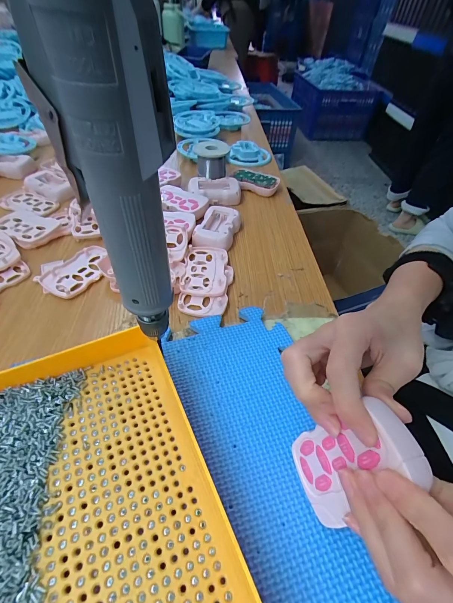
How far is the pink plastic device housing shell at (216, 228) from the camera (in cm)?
41.5
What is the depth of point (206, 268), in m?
0.355
